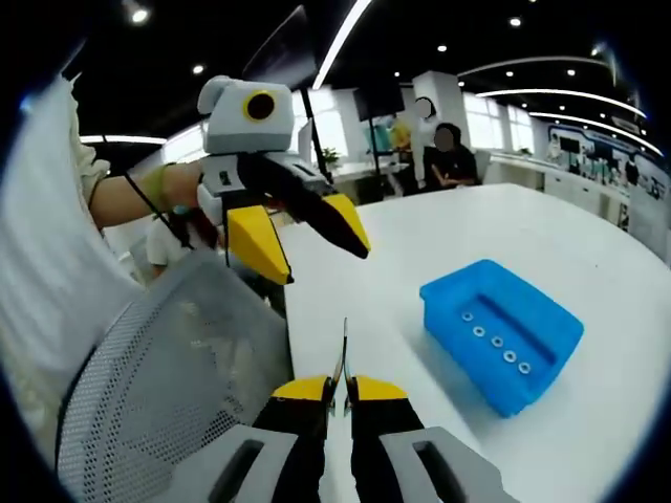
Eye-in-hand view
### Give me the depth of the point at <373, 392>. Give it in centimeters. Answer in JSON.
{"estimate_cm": 8.5}

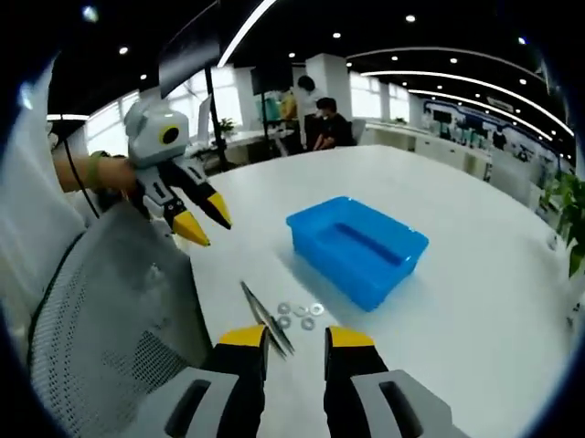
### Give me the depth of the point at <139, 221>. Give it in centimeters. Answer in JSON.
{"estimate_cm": 22.7}

